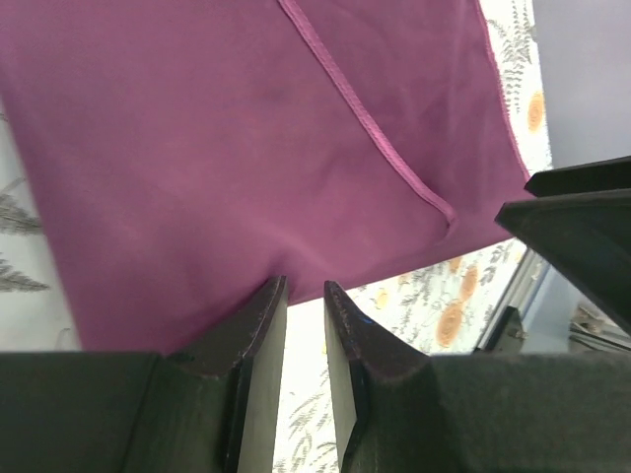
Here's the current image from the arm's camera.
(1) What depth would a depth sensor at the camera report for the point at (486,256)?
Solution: Approx. 342 mm.
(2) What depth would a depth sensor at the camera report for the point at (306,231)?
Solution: Approx. 187 mm.
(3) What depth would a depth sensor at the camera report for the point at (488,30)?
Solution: Approx. 275 mm.
